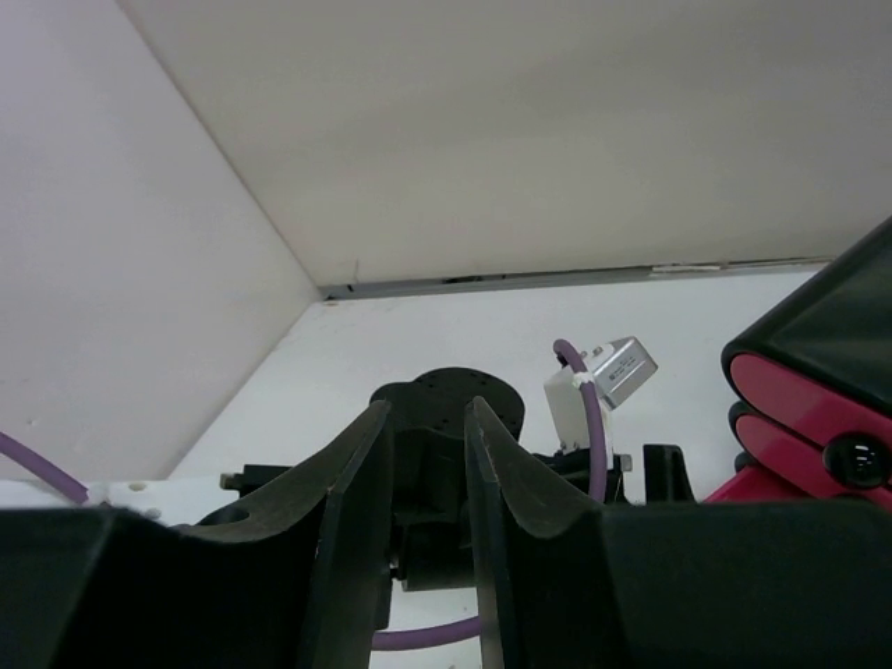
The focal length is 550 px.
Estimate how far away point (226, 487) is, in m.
0.263
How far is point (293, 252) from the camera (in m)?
0.985
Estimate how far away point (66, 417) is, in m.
0.688
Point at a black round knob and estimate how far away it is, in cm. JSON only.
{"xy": [856, 459], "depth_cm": 27.0}
